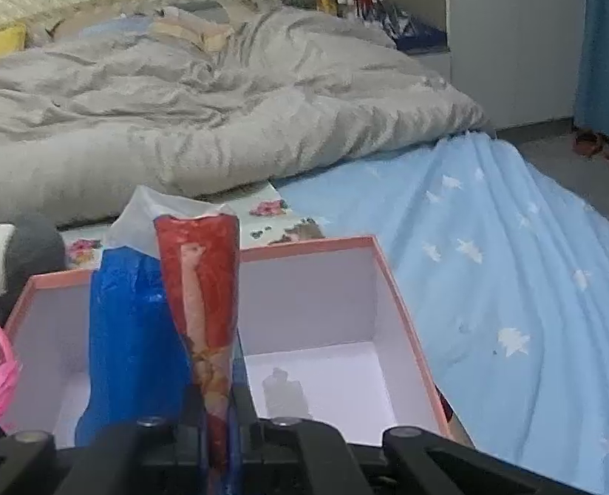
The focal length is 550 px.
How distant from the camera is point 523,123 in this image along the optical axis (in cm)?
207.0

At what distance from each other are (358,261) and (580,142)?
2039 millimetres

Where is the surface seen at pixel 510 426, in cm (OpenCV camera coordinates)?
(17.3, 14.2, 41.1)

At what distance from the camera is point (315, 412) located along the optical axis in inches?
17.42

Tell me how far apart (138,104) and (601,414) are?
0.812m

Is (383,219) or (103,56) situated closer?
(383,219)

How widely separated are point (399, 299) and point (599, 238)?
1.303 ft

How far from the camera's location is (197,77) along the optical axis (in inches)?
37.39

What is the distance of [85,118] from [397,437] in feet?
2.985

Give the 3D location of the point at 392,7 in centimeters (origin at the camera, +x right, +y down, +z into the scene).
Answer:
(34.2, -86.5, 184.9)

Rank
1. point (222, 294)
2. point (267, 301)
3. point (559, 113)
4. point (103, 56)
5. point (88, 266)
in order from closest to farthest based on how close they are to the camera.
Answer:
point (222, 294) < point (267, 301) < point (88, 266) < point (103, 56) < point (559, 113)

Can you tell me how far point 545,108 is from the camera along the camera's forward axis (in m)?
2.069

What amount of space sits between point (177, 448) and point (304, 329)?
39.6 cm

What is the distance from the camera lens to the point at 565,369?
0.452 metres

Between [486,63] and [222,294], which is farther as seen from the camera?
[486,63]

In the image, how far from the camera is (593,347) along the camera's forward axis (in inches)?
18.34

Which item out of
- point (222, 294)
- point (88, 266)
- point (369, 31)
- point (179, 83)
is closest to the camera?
point (222, 294)

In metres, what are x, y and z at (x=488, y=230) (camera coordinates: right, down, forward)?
(0.228, -0.023, 0.653)

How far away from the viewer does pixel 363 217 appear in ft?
2.276

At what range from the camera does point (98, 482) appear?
0.248 ft

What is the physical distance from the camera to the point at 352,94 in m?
0.901

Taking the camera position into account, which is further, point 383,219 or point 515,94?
point 515,94

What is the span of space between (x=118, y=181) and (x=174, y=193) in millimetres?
76
